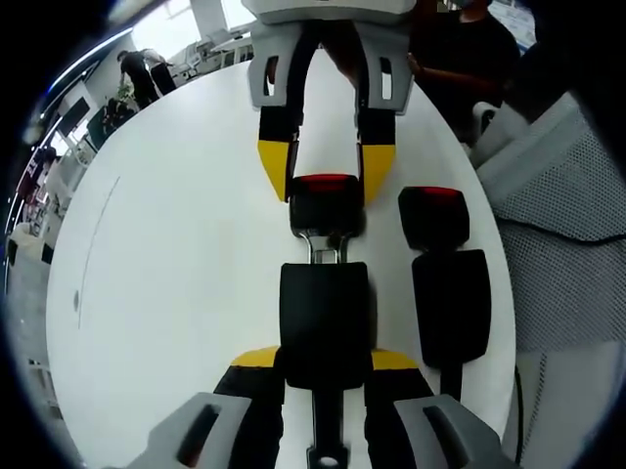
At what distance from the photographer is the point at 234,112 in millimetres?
236

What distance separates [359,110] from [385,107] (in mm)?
16

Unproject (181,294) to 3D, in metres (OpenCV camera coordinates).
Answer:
(-0.118, 0.039, 0.142)

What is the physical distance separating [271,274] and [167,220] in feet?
0.446

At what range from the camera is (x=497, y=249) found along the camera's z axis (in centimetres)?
14.1

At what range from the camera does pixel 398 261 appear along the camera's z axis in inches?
5.64

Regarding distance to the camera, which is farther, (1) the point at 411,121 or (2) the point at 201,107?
(2) the point at 201,107

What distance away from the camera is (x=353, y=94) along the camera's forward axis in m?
0.235

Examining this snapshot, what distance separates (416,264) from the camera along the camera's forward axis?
13.0 cm

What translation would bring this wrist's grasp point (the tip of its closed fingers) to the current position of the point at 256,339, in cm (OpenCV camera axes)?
(-4.9, 0.4, 1.3)

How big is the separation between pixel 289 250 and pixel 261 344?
0.071m

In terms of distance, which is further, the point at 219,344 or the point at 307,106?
the point at 307,106

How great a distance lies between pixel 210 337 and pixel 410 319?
14.5 centimetres

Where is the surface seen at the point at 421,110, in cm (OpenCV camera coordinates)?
(13.8, -19.2, 21.8)

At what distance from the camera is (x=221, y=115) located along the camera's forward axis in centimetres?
23.8

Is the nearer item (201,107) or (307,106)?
(307,106)

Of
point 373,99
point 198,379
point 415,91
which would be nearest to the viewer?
point 373,99

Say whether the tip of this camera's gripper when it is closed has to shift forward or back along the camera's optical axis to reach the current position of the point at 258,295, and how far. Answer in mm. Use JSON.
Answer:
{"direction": "forward", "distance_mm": 24}

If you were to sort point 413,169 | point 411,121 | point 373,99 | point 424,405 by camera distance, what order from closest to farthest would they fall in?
point 424,405, point 373,99, point 413,169, point 411,121

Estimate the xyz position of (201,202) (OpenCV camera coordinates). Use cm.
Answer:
(-11.9, -4.5, 17.5)

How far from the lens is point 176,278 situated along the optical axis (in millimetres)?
147

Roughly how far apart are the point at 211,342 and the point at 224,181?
14.8cm

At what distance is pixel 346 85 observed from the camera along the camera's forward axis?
0.249m

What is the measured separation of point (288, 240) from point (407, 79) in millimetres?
138

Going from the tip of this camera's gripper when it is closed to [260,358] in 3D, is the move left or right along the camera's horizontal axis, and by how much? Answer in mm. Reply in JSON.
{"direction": "left", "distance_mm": 32}

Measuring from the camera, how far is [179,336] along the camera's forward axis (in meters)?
0.129

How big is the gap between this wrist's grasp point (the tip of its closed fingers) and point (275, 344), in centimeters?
3.7
